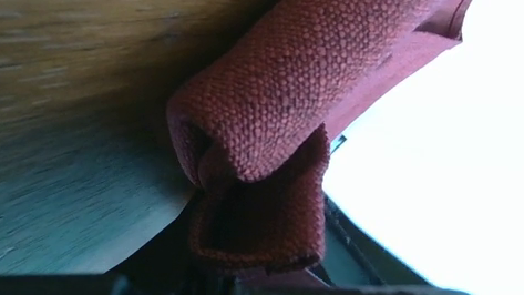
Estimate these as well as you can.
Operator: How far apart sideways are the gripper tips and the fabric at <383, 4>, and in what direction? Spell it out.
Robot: right twenty-nine millimetres
